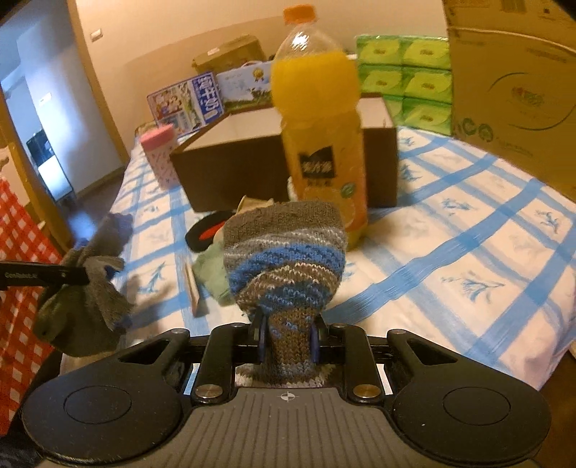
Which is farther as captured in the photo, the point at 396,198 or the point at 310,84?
the point at 396,198

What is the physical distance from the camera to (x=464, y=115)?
0.453 m

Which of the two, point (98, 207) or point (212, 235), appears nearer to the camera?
point (212, 235)

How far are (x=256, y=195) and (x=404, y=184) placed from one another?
0.238 metres

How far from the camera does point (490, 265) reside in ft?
0.804

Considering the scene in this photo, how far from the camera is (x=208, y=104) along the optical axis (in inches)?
37.53

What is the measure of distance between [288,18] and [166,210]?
1.376ft

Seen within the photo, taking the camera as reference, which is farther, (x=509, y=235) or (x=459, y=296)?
(x=509, y=235)

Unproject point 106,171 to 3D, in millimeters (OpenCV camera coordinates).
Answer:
(-2073, -871, 2473)

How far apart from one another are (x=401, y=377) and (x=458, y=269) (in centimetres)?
23.7

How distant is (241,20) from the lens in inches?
52.76

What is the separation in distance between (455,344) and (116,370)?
246 mm

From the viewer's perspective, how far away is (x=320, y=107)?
8.60 inches

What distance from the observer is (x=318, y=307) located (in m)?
0.125

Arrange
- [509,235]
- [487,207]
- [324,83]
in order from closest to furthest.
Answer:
[324,83] < [509,235] < [487,207]

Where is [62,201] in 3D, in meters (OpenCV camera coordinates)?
(-2.762, -0.579, 2.401)

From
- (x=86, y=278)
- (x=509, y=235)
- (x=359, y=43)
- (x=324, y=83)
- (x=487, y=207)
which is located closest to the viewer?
(x=324, y=83)

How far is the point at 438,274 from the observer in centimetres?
25.8

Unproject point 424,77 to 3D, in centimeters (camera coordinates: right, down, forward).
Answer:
(32.6, -40.6, 48.6)

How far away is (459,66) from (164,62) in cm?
169.9

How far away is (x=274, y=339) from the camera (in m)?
0.118

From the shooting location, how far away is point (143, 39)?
1180mm

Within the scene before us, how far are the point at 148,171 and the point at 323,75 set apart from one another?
710 millimetres
